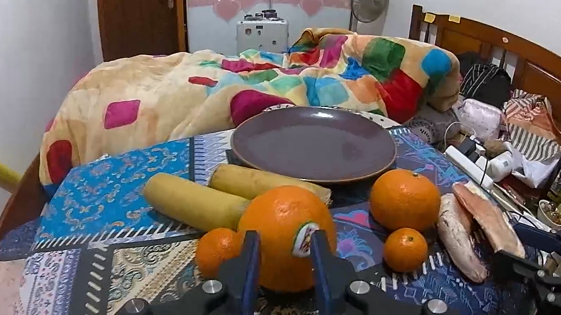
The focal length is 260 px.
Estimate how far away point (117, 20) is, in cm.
181.2
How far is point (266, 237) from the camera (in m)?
0.132
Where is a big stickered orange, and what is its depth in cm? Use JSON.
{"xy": [284, 216], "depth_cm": 13.6}
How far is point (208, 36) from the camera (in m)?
1.779
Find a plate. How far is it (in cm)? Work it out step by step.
Pixel: (310, 144)
Edge pixels: (231, 136), (395, 152)
Apparent size = √((395 - 231)² + (152 - 136)²) = 165 px
Actual size ≈ 19.1 cm
Depth = focal length · actual size / apparent size = 260 · 19.1 / 165 = 30.1 cm
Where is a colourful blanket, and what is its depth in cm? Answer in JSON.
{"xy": [137, 102], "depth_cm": 51.4}
